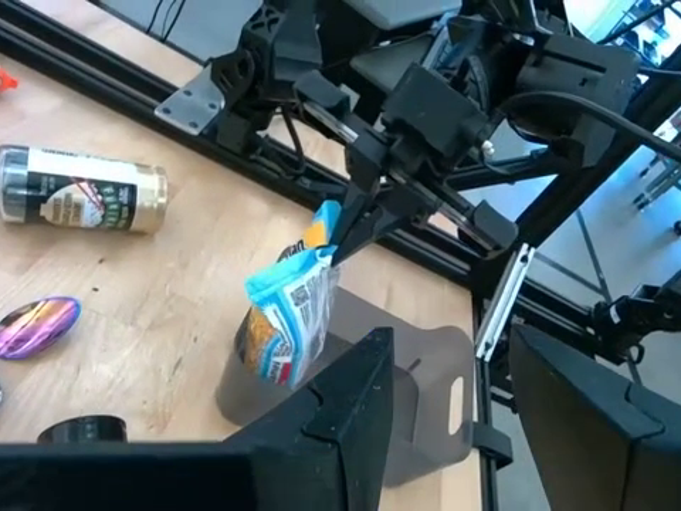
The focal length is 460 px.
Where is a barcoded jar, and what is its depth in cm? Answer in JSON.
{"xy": [64, 189], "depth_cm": 34.6}
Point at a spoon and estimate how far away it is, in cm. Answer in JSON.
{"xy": [39, 321], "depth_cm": 30.5}
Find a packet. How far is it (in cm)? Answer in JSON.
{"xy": [291, 288], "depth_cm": 27.9}
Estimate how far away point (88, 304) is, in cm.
34.9
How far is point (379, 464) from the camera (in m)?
0.085
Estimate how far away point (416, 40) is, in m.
0.958
